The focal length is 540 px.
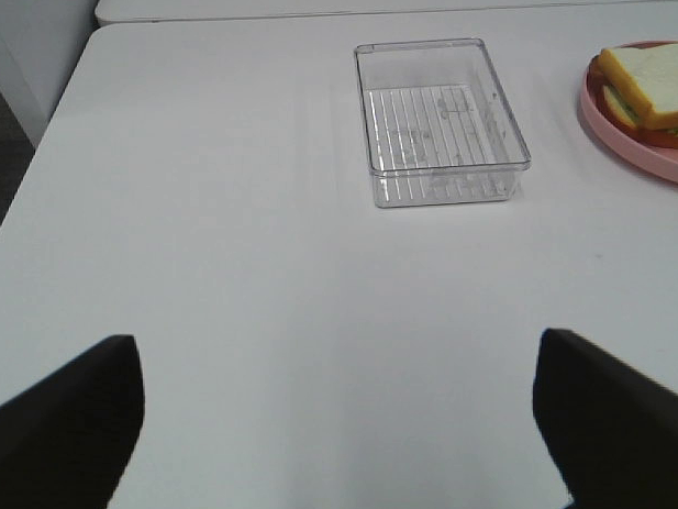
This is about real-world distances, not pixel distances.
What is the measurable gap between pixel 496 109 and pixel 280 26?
308 mm

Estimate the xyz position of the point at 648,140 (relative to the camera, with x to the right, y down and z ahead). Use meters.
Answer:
(0.286, -0.106, 0.502)

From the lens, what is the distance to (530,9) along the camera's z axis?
2.229ft

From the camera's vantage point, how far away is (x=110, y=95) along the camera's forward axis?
58.3 centimetres

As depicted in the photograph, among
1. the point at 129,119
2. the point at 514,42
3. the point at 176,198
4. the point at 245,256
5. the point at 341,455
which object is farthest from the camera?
the point at 514,42

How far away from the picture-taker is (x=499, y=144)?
498 mm

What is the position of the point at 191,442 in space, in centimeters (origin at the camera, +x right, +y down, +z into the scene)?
(-9.4, 12.0, 35.6)

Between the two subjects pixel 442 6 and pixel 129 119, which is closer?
pixel 129 119

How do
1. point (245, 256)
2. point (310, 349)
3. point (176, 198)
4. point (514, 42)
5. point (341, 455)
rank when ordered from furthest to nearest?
point (514, 42) → point (176, 198) → point (245, 256) → point (310, 349) → point (341, 455)

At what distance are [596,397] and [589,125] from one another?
511 millimetres

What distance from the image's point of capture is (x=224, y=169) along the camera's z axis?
1.674ft

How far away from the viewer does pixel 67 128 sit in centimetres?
55.1

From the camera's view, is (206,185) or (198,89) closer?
(206,185)

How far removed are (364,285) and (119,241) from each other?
210 mm

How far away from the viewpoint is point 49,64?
580 mm

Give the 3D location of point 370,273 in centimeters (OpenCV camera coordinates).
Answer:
(2.6, 1.5, 43.5)

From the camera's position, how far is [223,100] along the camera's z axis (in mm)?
575

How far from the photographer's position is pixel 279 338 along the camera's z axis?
0.400 m

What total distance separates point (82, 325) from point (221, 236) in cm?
12.4

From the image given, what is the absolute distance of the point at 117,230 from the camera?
18.38 inches

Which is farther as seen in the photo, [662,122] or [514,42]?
[514,42]

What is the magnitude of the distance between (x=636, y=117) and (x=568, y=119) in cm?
6.3

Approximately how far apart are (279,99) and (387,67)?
11.9 centimetres
